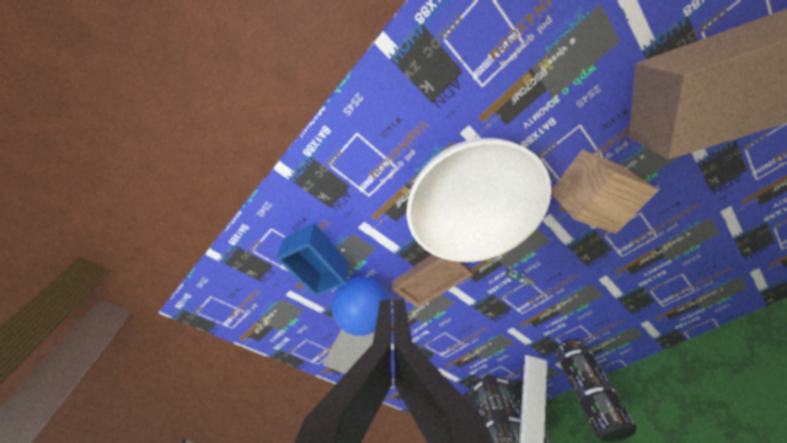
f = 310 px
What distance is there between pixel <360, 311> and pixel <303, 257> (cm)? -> 9.9 cm.
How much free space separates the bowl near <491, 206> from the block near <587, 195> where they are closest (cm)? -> 2.8 cm.
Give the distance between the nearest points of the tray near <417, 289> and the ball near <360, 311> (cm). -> 1.0 cm.
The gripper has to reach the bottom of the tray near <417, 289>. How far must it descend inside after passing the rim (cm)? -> 0.8 cm.
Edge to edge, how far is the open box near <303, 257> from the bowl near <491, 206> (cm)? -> 10.4 cm.
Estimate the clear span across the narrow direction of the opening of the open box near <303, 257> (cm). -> 3.7 cm.
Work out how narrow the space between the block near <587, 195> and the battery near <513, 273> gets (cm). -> 11.4 cm.
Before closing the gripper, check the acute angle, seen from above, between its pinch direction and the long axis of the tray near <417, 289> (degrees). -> 42°.
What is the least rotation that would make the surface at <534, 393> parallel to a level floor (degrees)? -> 54°.
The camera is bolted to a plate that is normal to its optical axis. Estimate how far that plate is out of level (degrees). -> 36°.
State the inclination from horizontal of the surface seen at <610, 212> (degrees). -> 0°.
